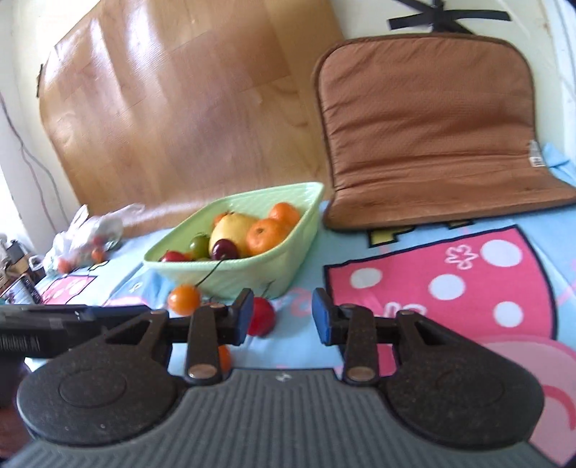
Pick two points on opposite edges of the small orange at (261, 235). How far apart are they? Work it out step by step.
Physical span ≈ 3.4 cm
Edge pixels: (246, 243), (285, 224)
Span in the image = √((285 - 246)² + (243 - 224)²) = 43 px
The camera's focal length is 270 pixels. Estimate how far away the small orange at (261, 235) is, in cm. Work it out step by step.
Distance from the camera = focal length · physical span / span in the image = 270 · 3.4 / 43 = 21.3 cm
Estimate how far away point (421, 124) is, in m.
0.33
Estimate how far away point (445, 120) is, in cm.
31.1
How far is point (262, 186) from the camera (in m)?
0.47
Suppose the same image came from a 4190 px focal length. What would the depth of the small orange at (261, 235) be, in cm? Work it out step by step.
Distance from the camera = focal length · physical span / span in the image = 4190 · 3.4 / 43 = 331.3 cm
